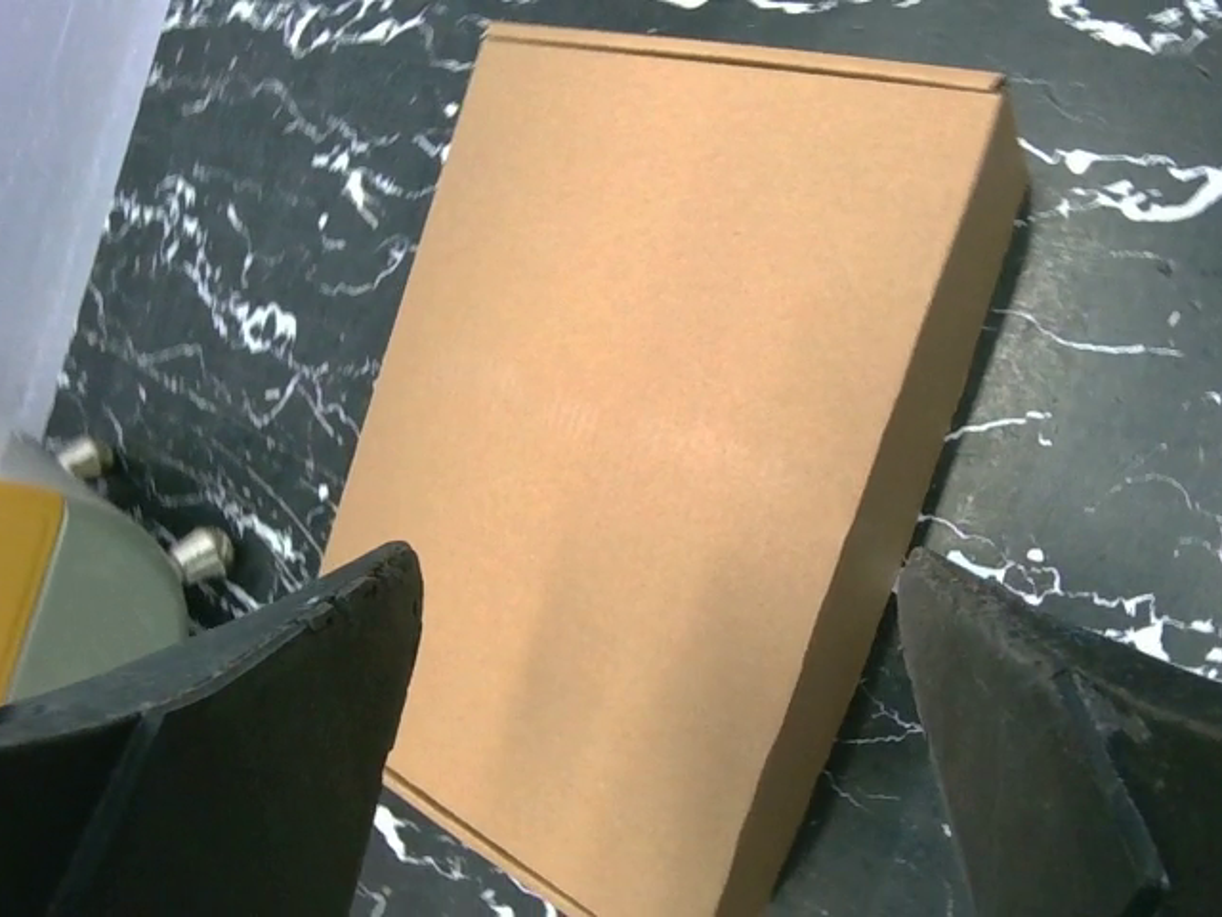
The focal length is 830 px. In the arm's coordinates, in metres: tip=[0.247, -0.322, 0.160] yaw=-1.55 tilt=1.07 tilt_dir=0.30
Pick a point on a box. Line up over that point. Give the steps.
Box: at (676, 363)
Going straight down, the gripper lands at: (796, 568)
Error right in the image ≈ -0.035 m
Error up in the image ≈ 0.060 m
Image right, in the arm's axes = (cos(yaw), sin(yaw)) = (cos(-1.55), sin(-1.55)) = (0.021, -1.000)
Image up, in the arm's axes = (-sin(yaw), cos(yaw)) = (1.000, 0.021)
Move = error right * image right + error up * image up = -0.035 * (0.021, -1.000) + 0.060 * (1.000, 0.021) = (0.059, 0.036) m
New position = tip + move = (0.247, -0.322) + (0.059, 0.036) = (0.306, -0.286) m
Distance to move = sqrt(0.059^2 + 0.036^2) = 0.069 m
Lined up to begin with (within 0.02 m)? 0.069 >= 0.02, so no
